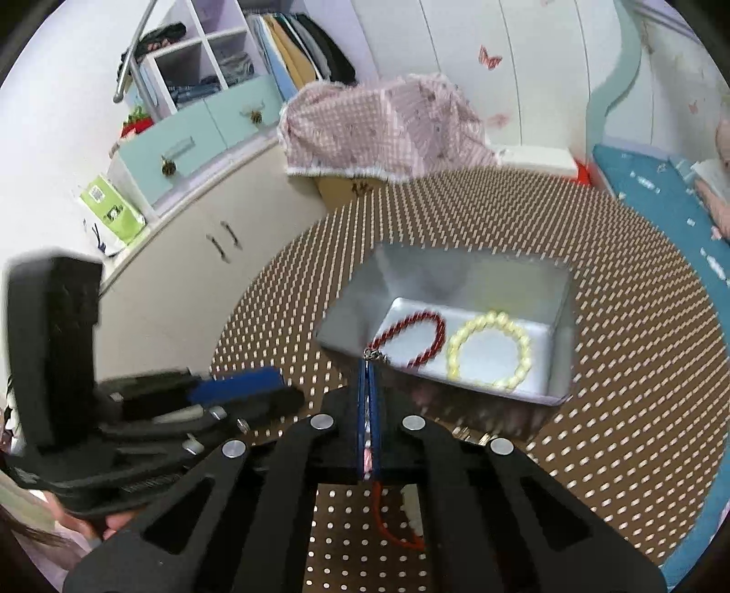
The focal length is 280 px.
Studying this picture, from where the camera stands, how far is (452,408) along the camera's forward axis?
0.476 feet

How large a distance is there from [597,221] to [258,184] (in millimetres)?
1019

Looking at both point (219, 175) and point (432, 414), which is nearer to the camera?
point (432, 414)

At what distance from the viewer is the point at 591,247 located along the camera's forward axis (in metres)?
0.226

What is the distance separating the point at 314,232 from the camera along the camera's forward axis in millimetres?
404

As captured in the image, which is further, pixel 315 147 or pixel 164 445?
pixel 315 147

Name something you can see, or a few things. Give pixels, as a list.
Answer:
- pale yellow bead bracelet (490, 351)
- metal box (563, 328)
- dark red bead bracelet (415, 337)
- red cord (383, 527)
- chain (375, 355)

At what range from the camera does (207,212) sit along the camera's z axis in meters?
0.791

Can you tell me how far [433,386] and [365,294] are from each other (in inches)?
3.80

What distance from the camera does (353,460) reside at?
67 mm

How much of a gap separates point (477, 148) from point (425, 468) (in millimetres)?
1360

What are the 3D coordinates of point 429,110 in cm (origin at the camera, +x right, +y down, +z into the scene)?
(26.9, -77.6, 96.2)

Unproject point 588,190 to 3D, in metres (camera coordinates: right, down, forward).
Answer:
(0.325, -0.155, 0.290)

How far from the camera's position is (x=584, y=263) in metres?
0.217

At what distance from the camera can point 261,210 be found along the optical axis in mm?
969

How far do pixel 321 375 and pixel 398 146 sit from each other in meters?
0.805

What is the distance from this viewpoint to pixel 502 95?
102.8cm

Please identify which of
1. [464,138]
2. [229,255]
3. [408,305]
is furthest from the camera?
[464,138]
